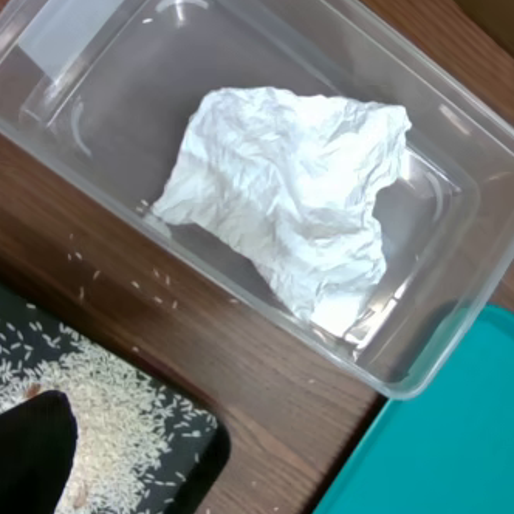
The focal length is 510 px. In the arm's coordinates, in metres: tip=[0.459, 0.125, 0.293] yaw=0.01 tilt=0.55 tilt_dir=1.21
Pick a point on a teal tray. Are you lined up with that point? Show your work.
Teal tray: pixel (451, 459)
Going straight down, the gripper lands at: (234, 304)
Offset right in the picture: about 0.180 m
Offset up in the picture: about -0.129 m
Picture right, in the arm's axes = (cos(yaw), sin(yaw)) = (cos(0.01), sin(0.01)) = (1.000, 0.010)
Picture up, in the arm's axes = (-sin(yaw), cos(yaw)) = (-0.010, 1.000)
Move = offset right * picture right + offset up * picture up = 0.180 * (1.000, 0.010) + (-0.129) * (-0.010, 1.000) = (0.181, -0.127) m
Target = tip + move = (0.459, 0.125) + (0.181, -0.127) = (0.640, -0.002) m
Length of the move = sqrt(0.181^2 + (-0.127)^2) = 0.221 m
Lined up (within 0.02 m)? 0.221 >= 0.02, so no
